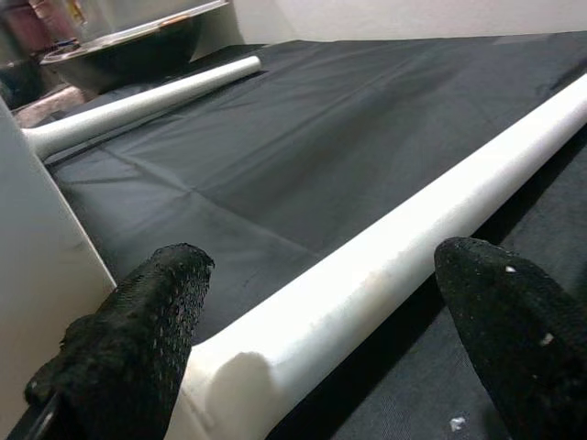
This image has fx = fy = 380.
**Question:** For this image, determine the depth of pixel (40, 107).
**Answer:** 1004 mm.

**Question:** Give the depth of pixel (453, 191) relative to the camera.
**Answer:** 190 mm.

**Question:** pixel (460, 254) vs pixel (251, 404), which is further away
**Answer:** Pixel (251, 404).

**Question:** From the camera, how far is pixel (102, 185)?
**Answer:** 426 mm.

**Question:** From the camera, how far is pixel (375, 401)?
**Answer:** 151 mm.

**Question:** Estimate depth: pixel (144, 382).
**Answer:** 64 mm.

